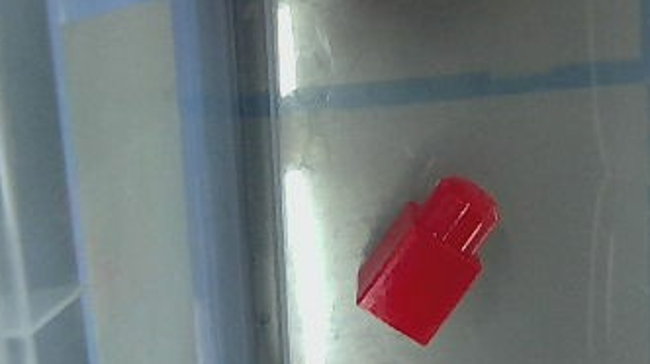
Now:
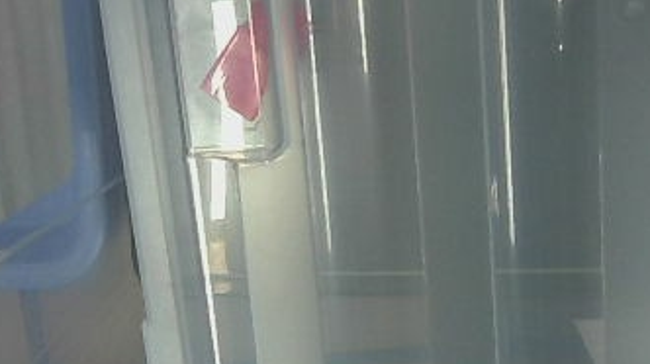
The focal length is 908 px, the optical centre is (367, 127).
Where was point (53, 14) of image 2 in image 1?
[177, 242]
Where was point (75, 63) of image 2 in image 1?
[200, 291]
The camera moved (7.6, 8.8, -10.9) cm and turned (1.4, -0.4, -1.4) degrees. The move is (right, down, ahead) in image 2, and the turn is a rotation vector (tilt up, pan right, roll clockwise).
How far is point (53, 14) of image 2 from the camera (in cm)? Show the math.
Match in image 1: (177, 242)
Lens distortion: small
With the camera's turn undone = (177, 242) rotated by (-1.4, 0.4, 1.4) degrees = (180, 260)
Parallax in y = 260 − 14 = 246 px
Pixels from centre = 260 − 127 = 133 px
Depth = (focal length × move down − pixels from centre × move ahead) ÷ parallax = (908 × 8.8 − 133 × (-10.9)) ÷ 246 = (7990.4 − (-1449.7)) ÷ 246 = 9440.1 ÷ 246 = 38.4 cm
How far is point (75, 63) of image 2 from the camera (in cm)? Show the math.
Match in image 1: (200, 291)
Lens distortion: small
With the camera's turn undone = (200, 291) rotated by (-1.4, 0.4, 1.4) degrees = (202, 310)
Parallax in y = 310 − 63 = 247 px
Pixels from centre = 310 − 127 = 183 px
Depth = (focal length × move down − pixels from centre × move ahead) ÷ parallax = (908 × 8.8 − 183 × (-10.9)) ÷ 247 = (7990.4 − (-1994.7)) ÷ 247 = 9985.1 ÷ 247 = 40.4 cm
